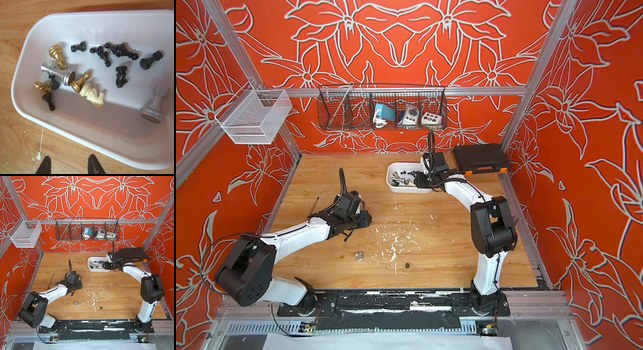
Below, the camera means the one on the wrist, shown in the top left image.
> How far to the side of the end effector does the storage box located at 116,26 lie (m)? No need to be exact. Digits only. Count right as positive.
0.06
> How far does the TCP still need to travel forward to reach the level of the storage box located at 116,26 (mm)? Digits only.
133
